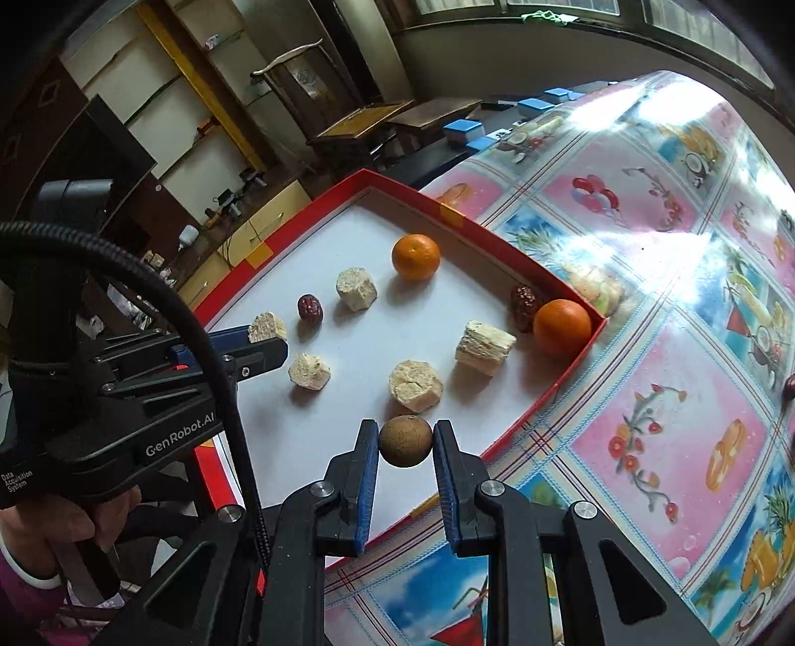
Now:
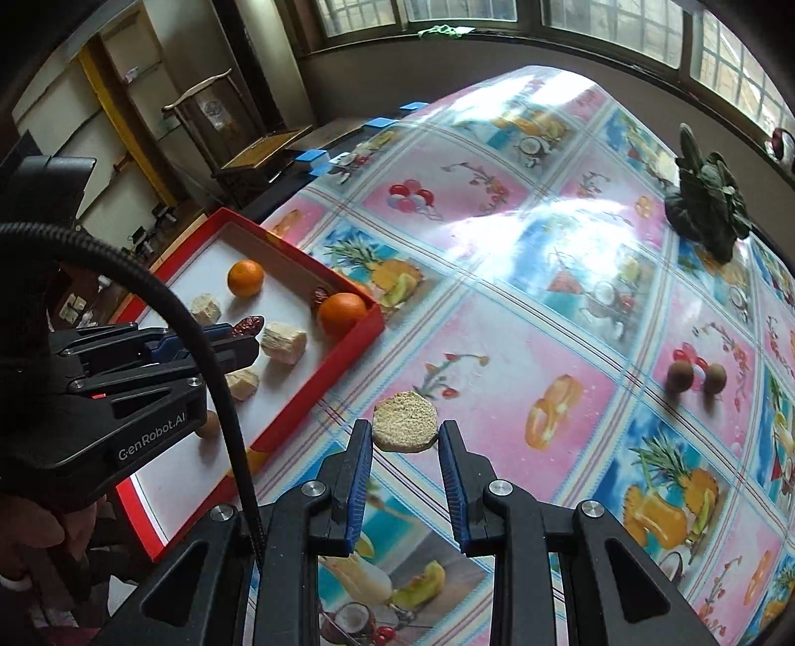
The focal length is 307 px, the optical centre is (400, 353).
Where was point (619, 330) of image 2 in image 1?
[772, 379]
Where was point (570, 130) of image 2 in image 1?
[721, 153]
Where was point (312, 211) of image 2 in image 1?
[484, 188]
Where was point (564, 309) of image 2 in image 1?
[738, 350]
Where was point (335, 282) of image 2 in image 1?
[542, 281]
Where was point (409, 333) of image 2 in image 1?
[618, 354]
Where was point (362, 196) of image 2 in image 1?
[543, 183]
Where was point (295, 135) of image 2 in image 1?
[396, 109]
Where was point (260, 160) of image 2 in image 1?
[361, 131]
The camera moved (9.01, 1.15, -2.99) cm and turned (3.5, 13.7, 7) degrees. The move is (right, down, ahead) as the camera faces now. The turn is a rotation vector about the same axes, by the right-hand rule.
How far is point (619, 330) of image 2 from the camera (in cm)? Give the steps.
In image 1: (772, 379)
Lens distortion: too large to triangulate
Depth by eye ≈ 18.6 cm
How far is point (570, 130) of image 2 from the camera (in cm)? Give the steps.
In image 1: (721, 153)
Lens distortion: too large to triangulate
Depth by eye ≈ 26.2 cm
